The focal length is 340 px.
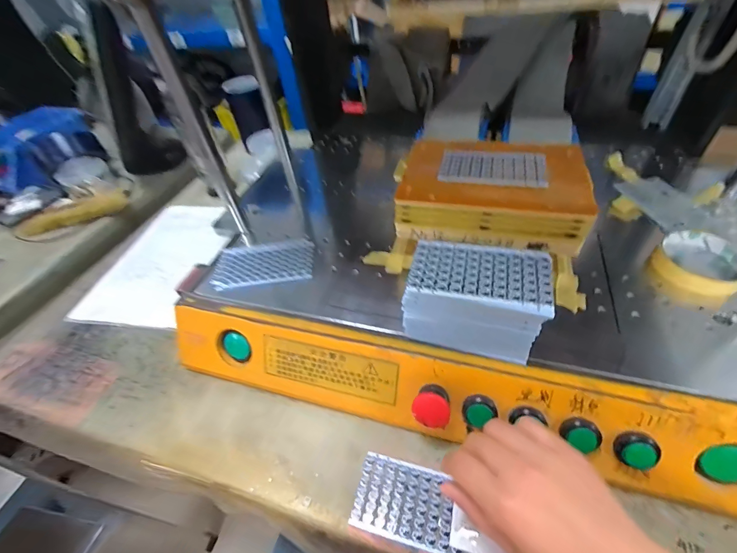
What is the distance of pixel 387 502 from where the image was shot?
32.6 cm

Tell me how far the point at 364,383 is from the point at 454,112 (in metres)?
0.416

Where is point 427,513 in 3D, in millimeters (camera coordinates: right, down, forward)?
(55, 221, 318)

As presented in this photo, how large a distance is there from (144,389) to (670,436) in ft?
1.869

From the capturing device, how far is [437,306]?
0.978ft

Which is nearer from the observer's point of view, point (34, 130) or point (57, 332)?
point (57, 332)

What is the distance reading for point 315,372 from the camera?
378mm

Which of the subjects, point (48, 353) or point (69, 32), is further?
point (69, 32)

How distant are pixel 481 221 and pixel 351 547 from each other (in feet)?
1.116

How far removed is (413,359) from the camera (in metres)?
0.339

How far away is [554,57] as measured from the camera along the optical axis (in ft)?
2.049

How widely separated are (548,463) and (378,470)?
0.182 metres

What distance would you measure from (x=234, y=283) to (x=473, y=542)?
0.360 meters

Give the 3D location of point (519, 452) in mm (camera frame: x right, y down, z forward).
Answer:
(101, 118, 228)

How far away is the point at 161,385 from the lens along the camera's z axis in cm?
43.9

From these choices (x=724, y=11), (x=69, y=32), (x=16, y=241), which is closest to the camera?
(x=724, y=11)

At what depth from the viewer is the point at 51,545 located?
0.537 m

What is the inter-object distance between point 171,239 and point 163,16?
174.1 cm

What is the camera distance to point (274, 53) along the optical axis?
56.2 centimetres

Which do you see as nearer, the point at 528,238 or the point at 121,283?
the point at 528,238

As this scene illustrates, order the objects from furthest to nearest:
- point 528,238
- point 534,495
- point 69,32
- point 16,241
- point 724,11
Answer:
1. point 69,32
2. point 16,241
3. point 724,11
4. point 528,238
5. point 534,495

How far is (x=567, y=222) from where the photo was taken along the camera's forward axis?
342 millimetres

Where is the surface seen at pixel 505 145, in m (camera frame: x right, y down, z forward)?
(0.173, -0.165, 0.430)
